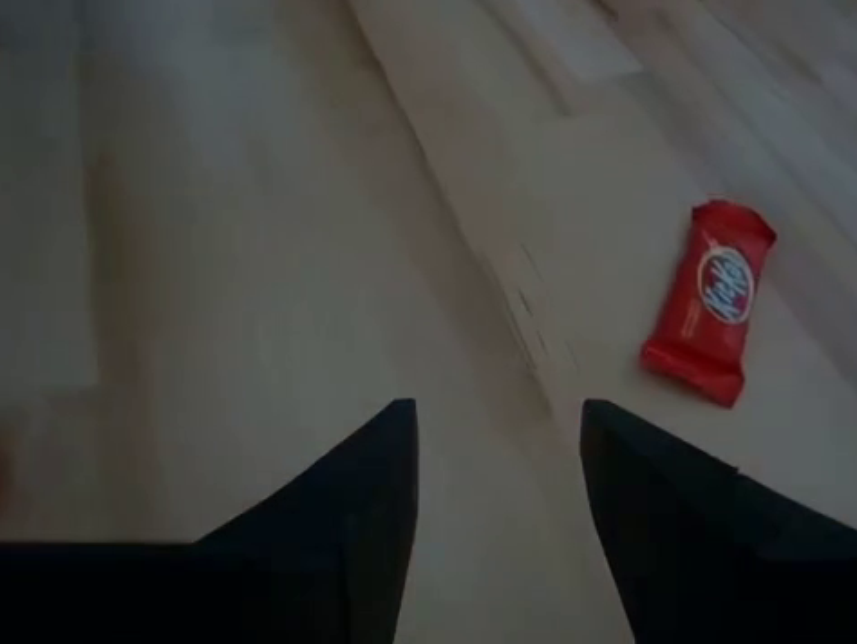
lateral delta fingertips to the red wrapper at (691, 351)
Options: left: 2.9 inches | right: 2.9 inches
right: 2.9 inches

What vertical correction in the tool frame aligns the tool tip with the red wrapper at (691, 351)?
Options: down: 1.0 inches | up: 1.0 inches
down: 1.0 inches

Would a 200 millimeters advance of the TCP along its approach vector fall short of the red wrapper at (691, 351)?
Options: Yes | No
No

